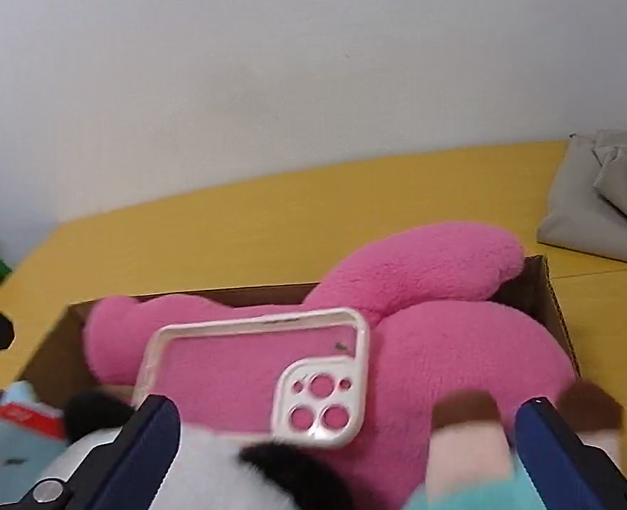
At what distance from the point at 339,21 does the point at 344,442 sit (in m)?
0.641

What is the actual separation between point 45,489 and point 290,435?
148 millimetres

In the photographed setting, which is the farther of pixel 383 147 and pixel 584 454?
pixel 383 147

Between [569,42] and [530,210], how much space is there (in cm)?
34.3

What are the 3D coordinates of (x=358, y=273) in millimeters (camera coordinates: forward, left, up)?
(271, -28, -11)

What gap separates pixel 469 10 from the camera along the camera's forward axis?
585mm

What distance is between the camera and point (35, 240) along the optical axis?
3.237 feet

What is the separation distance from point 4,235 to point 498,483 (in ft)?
4.208

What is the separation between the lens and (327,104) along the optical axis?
0.715 metres

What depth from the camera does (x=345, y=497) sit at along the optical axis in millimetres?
165

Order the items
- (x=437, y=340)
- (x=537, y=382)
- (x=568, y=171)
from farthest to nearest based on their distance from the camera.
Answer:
(x=568, y=171)
(x=437, y=340)
(x=537, y=382)

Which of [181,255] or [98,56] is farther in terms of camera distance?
[98,56]

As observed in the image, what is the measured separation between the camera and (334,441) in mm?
190

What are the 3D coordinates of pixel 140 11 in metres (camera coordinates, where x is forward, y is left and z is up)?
(0.652, 0.317, 0.438)

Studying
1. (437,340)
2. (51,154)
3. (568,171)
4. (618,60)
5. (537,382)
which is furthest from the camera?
(51,154)

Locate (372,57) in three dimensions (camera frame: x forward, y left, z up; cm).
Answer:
(65.7, -9.1, 32.4)

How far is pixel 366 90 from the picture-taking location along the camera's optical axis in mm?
691

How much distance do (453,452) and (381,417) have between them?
0.251 ft

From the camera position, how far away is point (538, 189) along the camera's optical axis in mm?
540

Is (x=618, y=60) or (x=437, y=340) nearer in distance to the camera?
(x=437, y=340)

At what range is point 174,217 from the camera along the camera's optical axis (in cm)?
75.8

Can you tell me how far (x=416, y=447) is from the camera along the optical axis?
0.630 ft

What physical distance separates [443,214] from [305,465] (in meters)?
0.432
